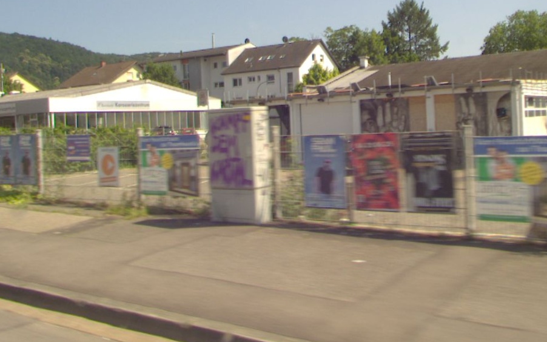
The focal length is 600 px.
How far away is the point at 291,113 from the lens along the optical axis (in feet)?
100

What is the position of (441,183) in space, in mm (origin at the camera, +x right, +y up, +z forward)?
(1829, -130, 6356)

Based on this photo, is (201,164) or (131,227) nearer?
(131,227)

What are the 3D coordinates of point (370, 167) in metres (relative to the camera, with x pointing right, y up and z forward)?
(1.14, 0.04, 6.85)

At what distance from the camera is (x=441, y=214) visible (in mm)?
6371

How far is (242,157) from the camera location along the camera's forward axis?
7.47 metres

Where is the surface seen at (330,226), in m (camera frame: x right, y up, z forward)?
(0.71, -0.63, 7.21)

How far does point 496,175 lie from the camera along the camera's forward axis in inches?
237

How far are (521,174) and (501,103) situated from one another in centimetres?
2018

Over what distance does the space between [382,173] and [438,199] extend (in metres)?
0.71

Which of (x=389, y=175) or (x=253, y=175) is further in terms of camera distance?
(x=253, y=175)

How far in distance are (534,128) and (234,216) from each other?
2248cm

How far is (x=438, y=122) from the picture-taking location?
26.3 meters

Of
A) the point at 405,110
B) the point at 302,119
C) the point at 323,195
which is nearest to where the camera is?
the point at 323,195

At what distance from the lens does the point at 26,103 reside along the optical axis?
51040mm

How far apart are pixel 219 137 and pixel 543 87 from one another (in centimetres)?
2401

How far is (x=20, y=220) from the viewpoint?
8.82 meters

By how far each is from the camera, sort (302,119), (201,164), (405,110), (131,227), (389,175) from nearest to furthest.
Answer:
(389,175), (131,227), (201,164), (405,110), (302,119)

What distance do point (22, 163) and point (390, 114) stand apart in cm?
1962

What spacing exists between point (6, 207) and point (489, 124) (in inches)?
802

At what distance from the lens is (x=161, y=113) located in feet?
192

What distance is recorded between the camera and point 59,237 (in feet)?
24.8

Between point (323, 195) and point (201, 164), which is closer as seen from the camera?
point (323, 195)
